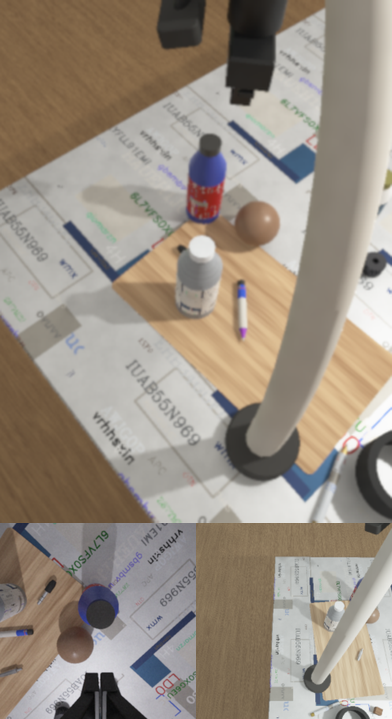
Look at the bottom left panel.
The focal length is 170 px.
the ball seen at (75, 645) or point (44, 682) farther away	point (44, 682)
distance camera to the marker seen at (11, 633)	32.6 cm
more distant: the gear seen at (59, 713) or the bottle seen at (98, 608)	the gear
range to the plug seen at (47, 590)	30.8 cm
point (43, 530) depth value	29.6 cm
